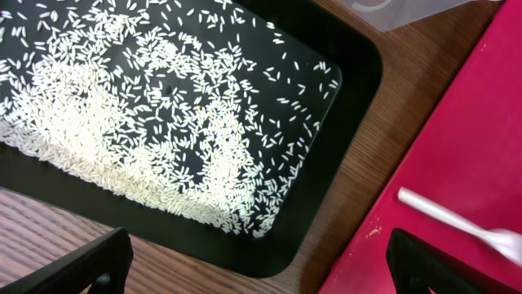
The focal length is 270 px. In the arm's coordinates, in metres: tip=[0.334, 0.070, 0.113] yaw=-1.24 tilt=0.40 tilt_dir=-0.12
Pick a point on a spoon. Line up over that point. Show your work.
Spoon: pixel (502, 239)
Going straight down, the gripper lands at: (232, 175)
Gap right in the picture ≈ 0.279 m
Gap up in the picture ≈ -0.075 m
Picture right, in the arm's axes = (cos(yaw), sin(yaw)) = (cos(-1.24), sin(-1.24)) = (0.325, -0.946)
Picture up, in the arm's axes = (-sin(yaw), cos(yaw)) = (0.946, 0.325)
Move = gap right * picture right + gap up * picture up = 0.279 * (0.325, -0.946) + (-0.075) * (0.946, 0.325) = (0.020, -0.288) m
Target = tip + move = (0.334, 0.070) + (0.020, -0.288) = (0.354, -0.218) m
Length of the move = sqrt(0.020^2 + (-0.288)^2) = 0.289 m
Lined up before moving (within 0.02 m)? 0.289 >= 0.02, so no
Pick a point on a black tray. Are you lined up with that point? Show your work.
Black tray: pixel (256, 257)
Going straight down, the gripper lands at: (232, 175)
Gap right in the picture ≈ 0.018 m
Gap up in the picture ≈ -0.062 m
Picture right, in the arm's axes = (cos(yaw), sin(yaw)) = (cos(-1.24), sin(-1.24)) = (0.325, -0.946)
Picture up, in the arm's axes = (-sin(yaw), cos(yaw)) = (0.946, 0.325)
Move = gap right * picture right + gap up * picture up = 0.018 * (0.325, -0.946) + (-0.062) * (0.946, 0.325) = (-0.053, -0.037) m
Target = tip + move = (0.334, 0.070) + (-0.053, -0.037) = (0.281, 0.033) m
Length of the move = sqrt((-0.053)^2 + (-0.037)^2) = 0.065 m
Lined up (within 0.02 m)? 0.065 >= 0.02, so no
